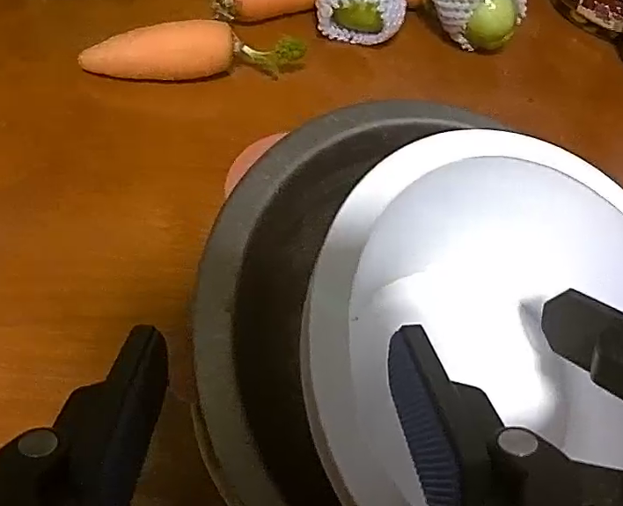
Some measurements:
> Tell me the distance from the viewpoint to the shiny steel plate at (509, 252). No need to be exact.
~0.14m
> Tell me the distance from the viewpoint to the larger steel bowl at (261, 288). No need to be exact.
~0.11m
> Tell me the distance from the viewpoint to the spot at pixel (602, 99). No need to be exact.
~0.33m
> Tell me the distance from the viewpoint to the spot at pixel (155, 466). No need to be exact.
~0.17m
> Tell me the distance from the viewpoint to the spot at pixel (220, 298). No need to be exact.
~0.10m
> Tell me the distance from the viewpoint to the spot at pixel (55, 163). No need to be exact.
~0.24m
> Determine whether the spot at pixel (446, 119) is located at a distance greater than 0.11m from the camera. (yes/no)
yes
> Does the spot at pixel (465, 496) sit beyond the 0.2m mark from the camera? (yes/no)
no
